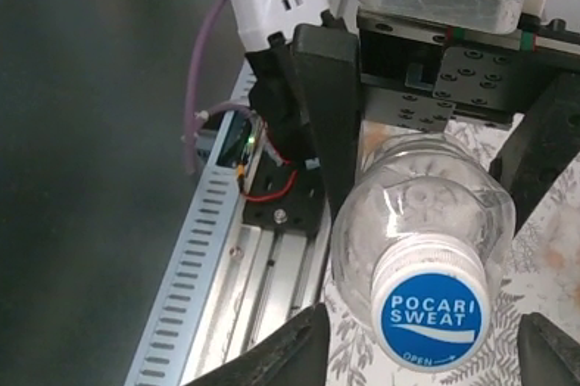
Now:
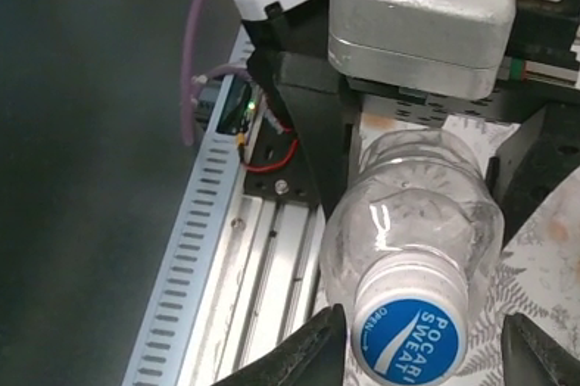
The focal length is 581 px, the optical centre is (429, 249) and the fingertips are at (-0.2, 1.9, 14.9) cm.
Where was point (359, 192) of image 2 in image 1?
[371, 180]
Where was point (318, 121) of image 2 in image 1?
[331, 100]
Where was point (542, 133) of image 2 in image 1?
[553, 102]
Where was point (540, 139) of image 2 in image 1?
[552, 108]
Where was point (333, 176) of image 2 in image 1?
[341, 166]
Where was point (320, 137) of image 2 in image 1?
[331, 120]
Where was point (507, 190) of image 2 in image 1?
[514, 176]
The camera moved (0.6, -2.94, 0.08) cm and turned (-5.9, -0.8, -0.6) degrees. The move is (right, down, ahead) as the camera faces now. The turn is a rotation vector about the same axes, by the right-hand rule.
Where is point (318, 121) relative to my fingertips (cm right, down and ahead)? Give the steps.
Same point in image 1: (331, 100)
Lens distortion: small
Corrected for the turn = (331, 100) rotated by (5.9, 0.8, 0.6) degrees = (338, 34)
Parallax in y = 34 − 121 = -87 px
Pixels from centre = 34 − 249 = -215 px
Depth = (focal length × move down − pixels from centre × move ahead) / parallax = (581 × (-2.94) − (-215) × 0.08) / (-87) = (-1708.14 − (-17.2)) / (-87) = -1690.94 / (-87) = 19.4 cm
Right of the camera = (x − centre x) × depth / focal length = (318 − 429) × 19.4 / 581 = -3.7 cm
Down from the camera = (y − centre y) × depth / focal length = (121 − 249) × 19.4 / 581 = -4.3 cm
From the fingertips = (right, down, depth) − fingertips = (-3.7, -4.3, 19.4) − (-0.2, 1.9, 14.9) = (-3.5, -6.2, 4.5) cm
If I closed now, would that point be between the fingertips? no
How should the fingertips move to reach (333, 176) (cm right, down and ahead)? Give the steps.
Same point in image 1: (341, 166)
Lens distortion: small
Corrected for the turn = (341, 166) rotated by (5.9, 0.8, 0.6) degrees = (349, 103)
Parallax in y = 103 − 176 = -73 px
Pixels from centre = 103 − 249 = -146 px
Depth = (focal length × move down − pixels from centre × move ahead) / parallax = (581 × (-2.94) − (-146) × 0.08) / (-73) = (-1708.14 − (-11.68)) / (-73) = -1696.46 / (-73) = 23.2 cm
Right of the camera = (x − centre x) × depth / focal length = (333 − 429) × 23.2 / 581 = -3.8 cm
Down from the camera = (y − centre y) × depth / focal length = (176 − 249) × 23.2 / 581 = -2.9 cm
From the fingertips = (right, down, depth) − fingertips = (-3.8, -2.9, 23.2) − (-0.2, 1.9, 14.9) = (-3.6, -4.8, 8.3) cm
If I closed now, would that point be between the fingertips? no
